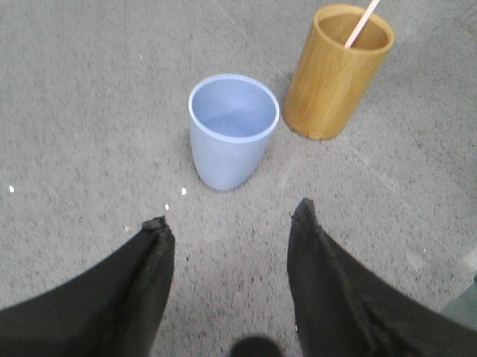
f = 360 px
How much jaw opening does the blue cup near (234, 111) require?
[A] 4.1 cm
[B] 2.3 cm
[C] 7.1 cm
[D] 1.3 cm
C
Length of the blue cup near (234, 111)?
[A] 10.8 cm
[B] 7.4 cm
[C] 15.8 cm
A
